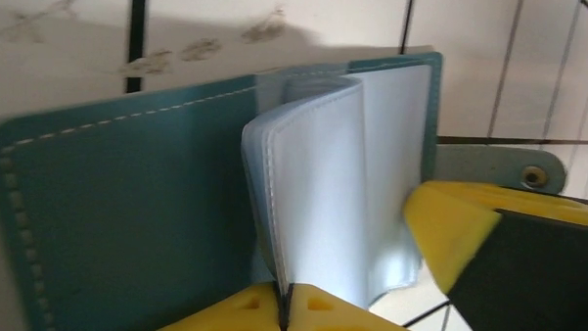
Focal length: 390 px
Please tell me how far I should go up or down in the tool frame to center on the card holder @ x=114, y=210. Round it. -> 3cm up.
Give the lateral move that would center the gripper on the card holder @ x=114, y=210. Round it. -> 4cm to the left.
